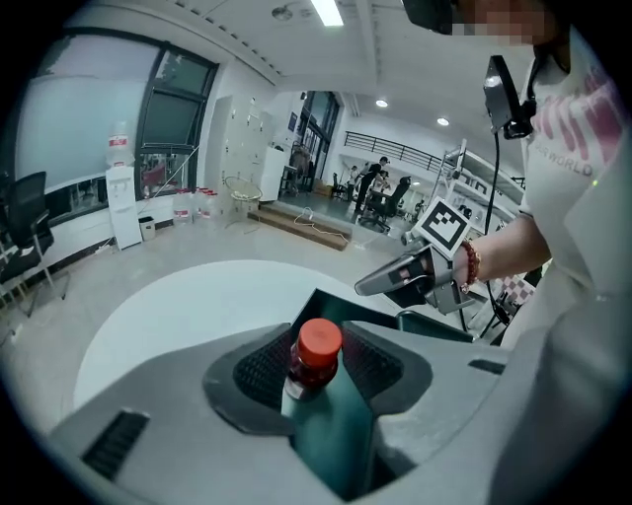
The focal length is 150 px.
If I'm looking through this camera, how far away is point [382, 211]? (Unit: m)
about 2.65 m
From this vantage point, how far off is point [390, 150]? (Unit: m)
about 4.66 m
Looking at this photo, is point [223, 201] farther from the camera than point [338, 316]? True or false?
true
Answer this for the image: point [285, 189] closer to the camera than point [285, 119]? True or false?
false
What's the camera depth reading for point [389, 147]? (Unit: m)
about 4.62 m
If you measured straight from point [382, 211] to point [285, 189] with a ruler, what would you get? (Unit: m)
about 2.74 m
